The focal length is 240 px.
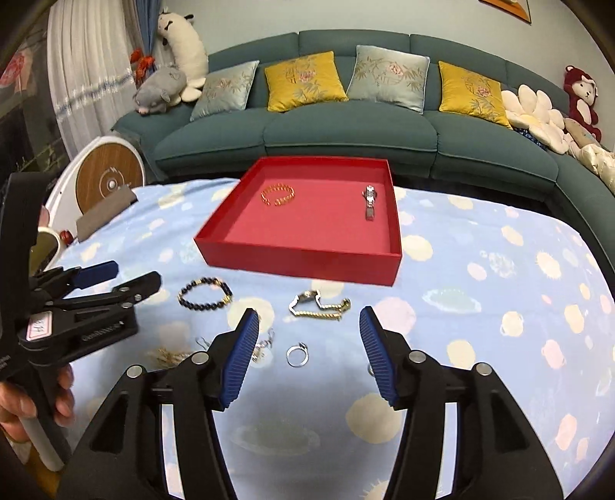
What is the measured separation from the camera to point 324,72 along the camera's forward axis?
1017 mm

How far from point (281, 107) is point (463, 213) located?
1065 mm

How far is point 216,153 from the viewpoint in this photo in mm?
962

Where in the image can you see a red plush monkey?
(580, 99)

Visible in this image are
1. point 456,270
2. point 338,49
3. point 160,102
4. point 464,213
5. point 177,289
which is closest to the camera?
point 456,270

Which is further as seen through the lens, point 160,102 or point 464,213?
point 160,102

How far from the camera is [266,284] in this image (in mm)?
271

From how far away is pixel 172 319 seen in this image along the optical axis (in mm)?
243

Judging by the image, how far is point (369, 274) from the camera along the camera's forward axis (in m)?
0.24

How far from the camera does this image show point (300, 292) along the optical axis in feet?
0.84

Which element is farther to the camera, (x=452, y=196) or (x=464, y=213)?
(x=452, y=196)

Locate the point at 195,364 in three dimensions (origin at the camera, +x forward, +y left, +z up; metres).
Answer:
(0.068, 0.039, -0.040)

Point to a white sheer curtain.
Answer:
(88,77)

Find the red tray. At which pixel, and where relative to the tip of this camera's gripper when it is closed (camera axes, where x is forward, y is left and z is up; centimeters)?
[303, 260], offset (11.9, 0.5, 2.5)

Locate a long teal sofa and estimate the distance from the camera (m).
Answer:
(346, 130), 0.813 m

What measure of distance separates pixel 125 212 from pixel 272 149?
642 millimetres

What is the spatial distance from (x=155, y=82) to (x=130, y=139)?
0.38 metres

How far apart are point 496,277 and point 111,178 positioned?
1.45 metres

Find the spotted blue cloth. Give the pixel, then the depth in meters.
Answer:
(500, 269), 0.243 meters

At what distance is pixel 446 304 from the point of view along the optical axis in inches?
8.81

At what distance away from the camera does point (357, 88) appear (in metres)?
1.02

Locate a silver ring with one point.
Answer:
(297, 355)

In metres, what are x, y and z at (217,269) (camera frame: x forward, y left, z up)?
(0.295, 0.118, -0.026)
